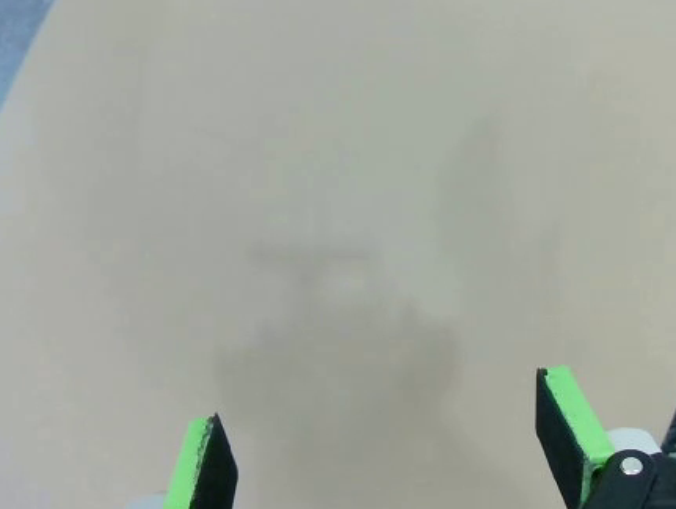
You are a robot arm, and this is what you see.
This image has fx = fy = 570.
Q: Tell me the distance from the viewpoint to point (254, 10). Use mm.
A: Approx. 406 millimeters
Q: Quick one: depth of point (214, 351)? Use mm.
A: Approx. 397 millimeters
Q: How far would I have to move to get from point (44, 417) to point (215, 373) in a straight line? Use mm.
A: Approx. 149 millimeters
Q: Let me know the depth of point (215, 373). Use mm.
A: Approx. 396 millimeters
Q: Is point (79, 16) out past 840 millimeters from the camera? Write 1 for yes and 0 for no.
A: 0
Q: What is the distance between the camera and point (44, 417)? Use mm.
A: Approx. 395 millimeters
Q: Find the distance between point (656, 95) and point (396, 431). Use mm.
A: Approx. 336 millimeters
